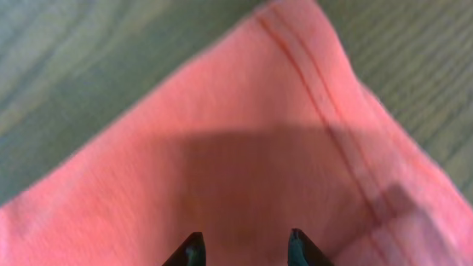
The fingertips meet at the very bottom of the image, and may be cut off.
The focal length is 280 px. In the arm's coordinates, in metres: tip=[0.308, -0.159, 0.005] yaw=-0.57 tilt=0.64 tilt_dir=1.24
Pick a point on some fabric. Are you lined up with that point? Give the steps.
Fabric: pixel (261, 149)
Spot straight below the gripper: (250, 247)
Gap right in the image ≈ 0.003 m
Gap up in the image ≈ 0.039 m
Image right, in the arm's axes = (cos(yaw), sin(yaw)) = (cos(-0.57), sin(-0.57)) = (0.842, -0.540)
Image up, in the arm's axes = (-sin(yaw), cos(yaw)) = (0.540, 0.842)
Move = gap right * image right + gap up * image up = 0.003 * (0.842, -0.540) + 0.039 * (0.540, 0.842) = (0.024, 0.031) m
Target = tip + move = (0.308, -0.159) + (0.024, 0.031) = (0.332, -0.128) m
Distance to move = sqrt(0.024^2 + 0.031^2) = 0.039 m
Lined up (within 0.02 m)? 0.039 >= 0.02, so no
